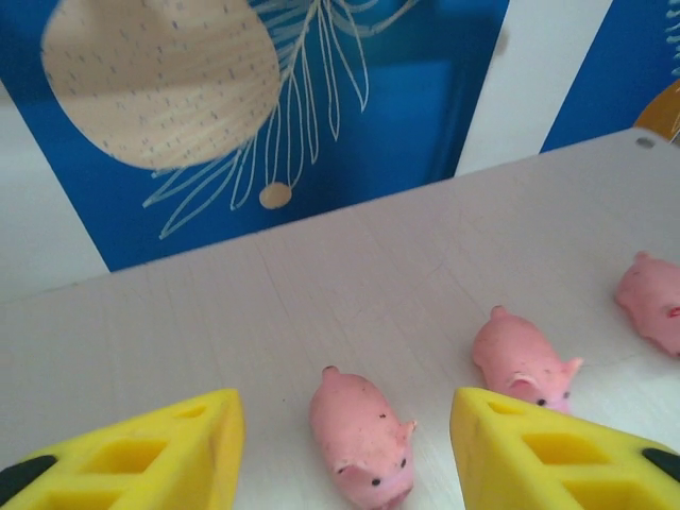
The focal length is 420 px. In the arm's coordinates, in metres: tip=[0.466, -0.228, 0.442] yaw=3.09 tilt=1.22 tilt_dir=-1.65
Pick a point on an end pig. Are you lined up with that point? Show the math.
End pig: pixel (361, 441)
Where the gripper would land if lowered straight down: (335, 486)
Error right in the image ≈ 0.008 m
Error up in the image ≈ 0.011 m
Image right, in the arm's axes = (cos(yaw), sin(yaw)) = (cos(3.09), sin(3.09)) = (-0.999, 0.052)
Image up, in the arm's axes = (-sin(yaw), cos(yaw)) = (-0.052, -0.999)
Move = error right · image right + error up · image up = 0.008 · (-0.999, 0.052) + 0.011 · (-0.052, -0.999) = (-0.009, -0.011) m
New position = tip + move = (0.466, -0.228) + (-0.009, -0.011) = (0.457, -0.239) m
Length of the move = √((-0.009)² + (-0.011)²) = 0.014 m
Lined up (within 0.02 m)? 0.014 < 0.02, so yes
